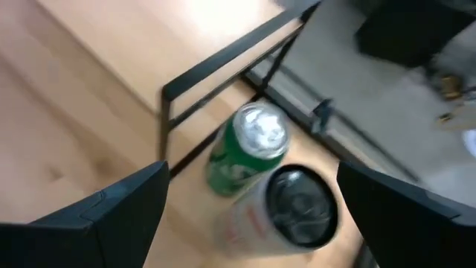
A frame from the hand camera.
### Which lateral direction should the end effector move to get clear of the white can at (286, 205)?
left

### In the image, is the white can at (286, 205) up or down from the green can at (245, 149)?
down

### Would a 1 centimeter advance along the gripper axis move the fingertips beyond the level of the white can at (286, 205)? True or false?
false

